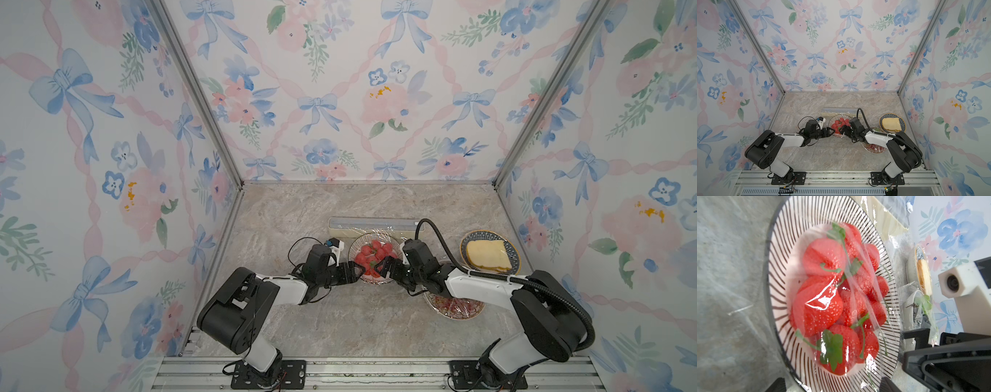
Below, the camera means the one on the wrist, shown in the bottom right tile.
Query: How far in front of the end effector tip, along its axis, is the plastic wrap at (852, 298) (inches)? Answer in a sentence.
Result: Measured along the approach axis, the fingertips are short of the plastic wrap at (852, 298) by 1.8 inches.
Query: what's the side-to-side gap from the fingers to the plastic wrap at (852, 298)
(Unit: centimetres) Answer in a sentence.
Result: The side offset from the fingertips to the plastic wrap at (852, 298) works out to 1.6 centimetres right.
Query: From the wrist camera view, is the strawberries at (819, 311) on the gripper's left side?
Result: yep
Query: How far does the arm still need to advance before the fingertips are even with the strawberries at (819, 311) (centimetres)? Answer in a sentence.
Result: The forward offset of the strawberries at (819, 311) from the gripper's fingertips along the tool axis is 2.4 centimetres.
